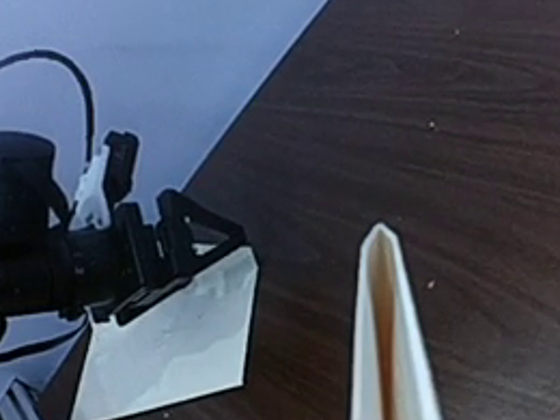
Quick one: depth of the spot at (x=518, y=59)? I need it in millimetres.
~550 millimetres

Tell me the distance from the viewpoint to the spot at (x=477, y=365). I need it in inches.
~16.4 inches

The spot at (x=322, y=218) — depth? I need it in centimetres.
~59.0 centimetres

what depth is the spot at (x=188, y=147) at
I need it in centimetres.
~82.9 centimetres

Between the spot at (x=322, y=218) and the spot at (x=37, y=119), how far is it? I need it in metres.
~0.332 metres

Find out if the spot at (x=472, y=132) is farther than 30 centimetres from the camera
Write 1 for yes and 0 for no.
1

